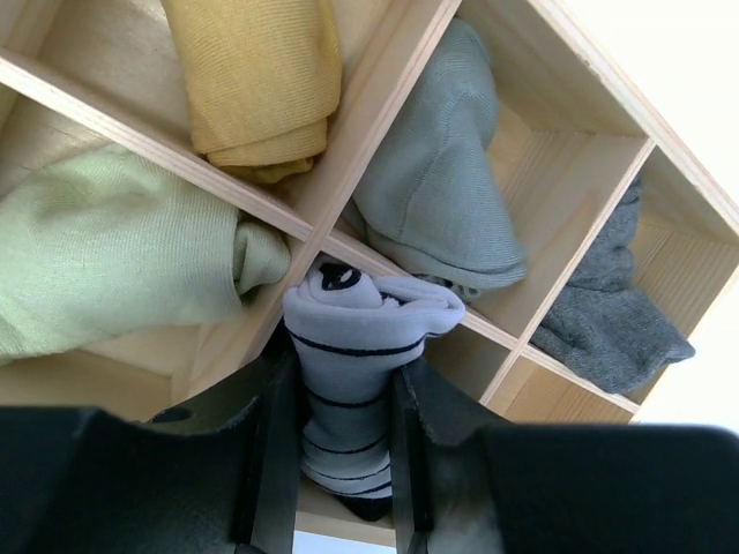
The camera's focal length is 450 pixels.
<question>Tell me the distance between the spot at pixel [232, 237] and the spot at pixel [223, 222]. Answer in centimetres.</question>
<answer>around 0.4 cm</answer>
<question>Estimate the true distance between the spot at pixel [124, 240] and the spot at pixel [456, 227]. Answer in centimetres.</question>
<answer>around 8.9 cm</answer>
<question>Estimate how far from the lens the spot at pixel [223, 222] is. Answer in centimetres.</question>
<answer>around 11.1 cm</answer>
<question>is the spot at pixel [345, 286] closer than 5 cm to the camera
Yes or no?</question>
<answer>no</answer>
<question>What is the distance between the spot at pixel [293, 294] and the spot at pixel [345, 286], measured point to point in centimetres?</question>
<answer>around 1.3 cm</answer>
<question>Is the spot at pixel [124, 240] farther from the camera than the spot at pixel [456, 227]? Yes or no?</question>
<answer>no</answer>
